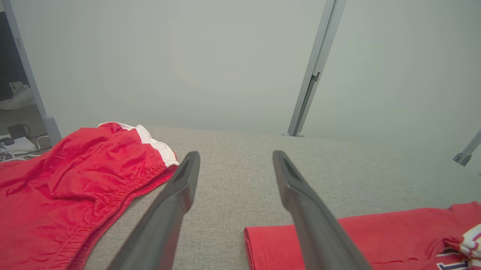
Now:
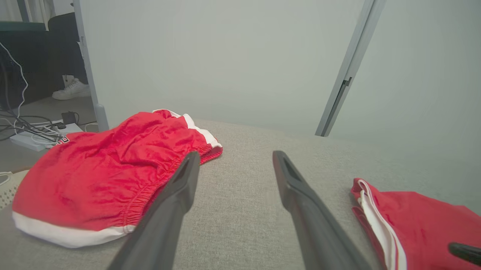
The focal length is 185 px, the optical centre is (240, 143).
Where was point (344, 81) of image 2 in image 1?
[312, 76]
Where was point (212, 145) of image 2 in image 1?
[167, 164]
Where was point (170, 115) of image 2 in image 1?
[120, 128]
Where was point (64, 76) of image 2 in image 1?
[11, 83]
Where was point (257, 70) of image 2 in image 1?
[223, 69]
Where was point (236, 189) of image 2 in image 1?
[195, 218]
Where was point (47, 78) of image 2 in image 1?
out of view
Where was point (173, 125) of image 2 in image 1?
[121, 141]
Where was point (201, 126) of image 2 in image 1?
[160, 137]
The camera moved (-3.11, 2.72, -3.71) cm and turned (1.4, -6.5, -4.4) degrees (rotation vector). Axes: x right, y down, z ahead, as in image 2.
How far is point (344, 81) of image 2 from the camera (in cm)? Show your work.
In image 1: (312, 76)
Lens distortion: small
Corrected for the turn = (312, 76) rotated by (-1.4, 6.5, 4.4) degrees = (342, 84)
Disparity in y = 84 - 81 = 3 px, too small to triangulate
Depth by eye: about 70.5 cm
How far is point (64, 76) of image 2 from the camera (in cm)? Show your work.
In image 1: (11, 83)
Lens distortion: too large to triangulate
Depth by eye: about 147.8 cm
